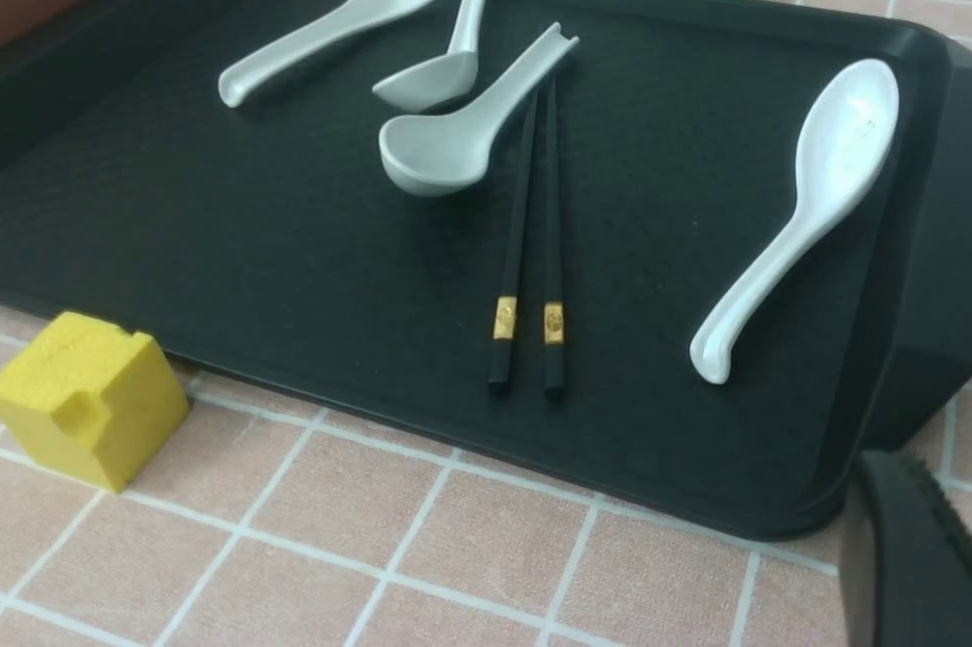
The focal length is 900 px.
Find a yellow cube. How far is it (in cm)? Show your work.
Location: (89, 406)
Edges: (32, 459), (153, 338)
Span in pixels = sqrt((153 - 32)^2 + (459 - 338)^2) = 171 px
Actual span ≈ 5.4 cm
Depth = focal length * actual span / span in pixels = 900 * 5.4 / 171 = 28.4 cm
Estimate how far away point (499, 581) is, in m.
0.251
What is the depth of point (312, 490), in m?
0.274
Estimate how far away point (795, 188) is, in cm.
37.0
